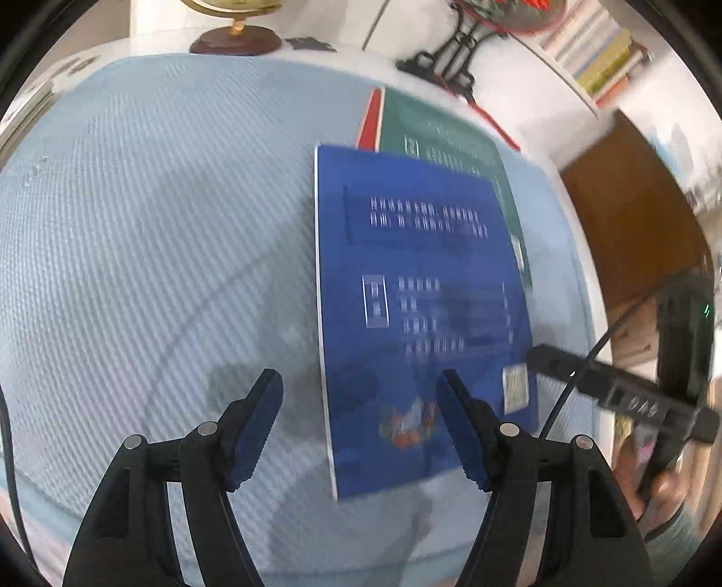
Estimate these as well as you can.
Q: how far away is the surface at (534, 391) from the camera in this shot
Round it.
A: 0.18 metres.
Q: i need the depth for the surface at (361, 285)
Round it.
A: 0.15 metres.
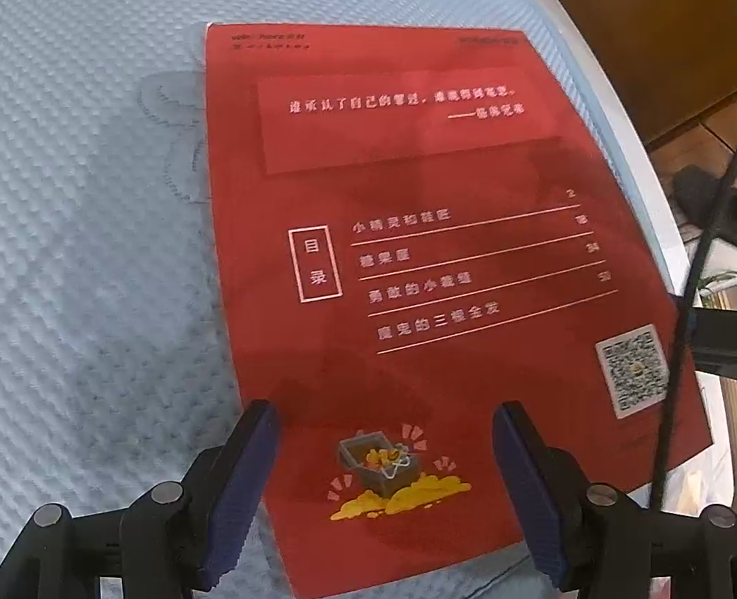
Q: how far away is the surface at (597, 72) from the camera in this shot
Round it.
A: 0.35 metres.
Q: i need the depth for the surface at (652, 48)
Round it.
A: 0.37 metres.
